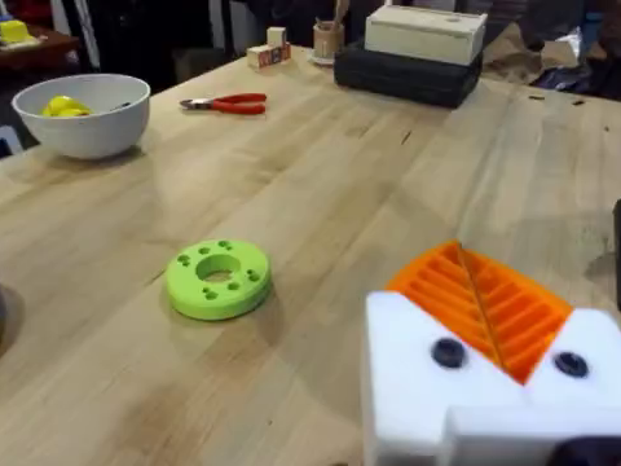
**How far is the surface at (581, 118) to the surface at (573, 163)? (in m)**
0.188 meters

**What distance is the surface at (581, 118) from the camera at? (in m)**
0.753 meters

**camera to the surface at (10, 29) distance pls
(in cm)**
142.5 centimeters

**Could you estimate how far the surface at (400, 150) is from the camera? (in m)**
0.645 meters

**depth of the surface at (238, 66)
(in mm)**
945 millimeters

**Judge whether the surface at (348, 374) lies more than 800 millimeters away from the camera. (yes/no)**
no

